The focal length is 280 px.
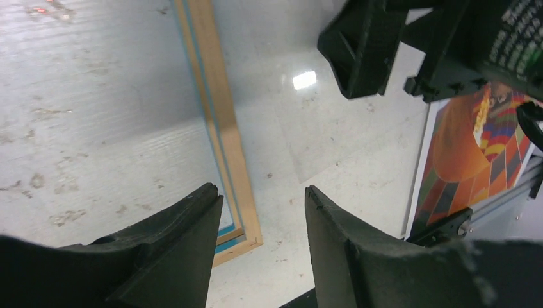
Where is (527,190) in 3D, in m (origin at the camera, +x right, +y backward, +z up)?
(0.507, -0.538, -0.065)

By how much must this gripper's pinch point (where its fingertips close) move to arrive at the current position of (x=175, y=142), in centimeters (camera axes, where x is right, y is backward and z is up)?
(-6.6, -5.7, 2.8)

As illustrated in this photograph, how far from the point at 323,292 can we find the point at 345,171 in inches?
8.51

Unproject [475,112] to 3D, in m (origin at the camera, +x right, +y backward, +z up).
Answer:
(0.268, -0.357, 0.059)

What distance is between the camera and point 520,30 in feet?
0.375

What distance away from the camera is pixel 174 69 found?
18.6 centimetres

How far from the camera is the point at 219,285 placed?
0.943 feet

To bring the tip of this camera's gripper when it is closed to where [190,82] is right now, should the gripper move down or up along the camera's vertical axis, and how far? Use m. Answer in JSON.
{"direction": "up", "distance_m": 0.070}

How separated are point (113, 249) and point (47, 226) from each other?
0.601 feet

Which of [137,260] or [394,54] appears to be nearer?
[137,260]

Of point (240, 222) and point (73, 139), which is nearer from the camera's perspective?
point (73, 139)

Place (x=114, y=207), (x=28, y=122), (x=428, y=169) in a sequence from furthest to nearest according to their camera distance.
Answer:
(x=428, y=169) → (x=114, y=207) → (x=28, y=122)

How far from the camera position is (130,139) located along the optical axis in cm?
19.3

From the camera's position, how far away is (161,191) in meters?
0.218

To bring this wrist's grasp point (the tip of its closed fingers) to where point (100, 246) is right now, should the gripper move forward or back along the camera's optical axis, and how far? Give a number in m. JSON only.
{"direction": "back", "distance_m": 0.088}

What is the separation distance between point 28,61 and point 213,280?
232mm

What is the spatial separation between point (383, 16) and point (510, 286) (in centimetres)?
14.0

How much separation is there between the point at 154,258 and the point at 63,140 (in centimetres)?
15.3

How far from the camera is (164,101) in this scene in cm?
19.2

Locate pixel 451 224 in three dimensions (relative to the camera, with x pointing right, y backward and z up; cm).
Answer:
(29.2, -44.2, -10.7)

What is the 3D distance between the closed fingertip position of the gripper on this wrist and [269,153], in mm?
100

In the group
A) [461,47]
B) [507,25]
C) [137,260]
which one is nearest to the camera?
[137,260]

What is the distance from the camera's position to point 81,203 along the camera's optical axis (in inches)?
7.70

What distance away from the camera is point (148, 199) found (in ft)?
0.708

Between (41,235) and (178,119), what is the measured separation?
0.413 ft

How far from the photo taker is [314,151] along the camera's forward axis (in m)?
0.269
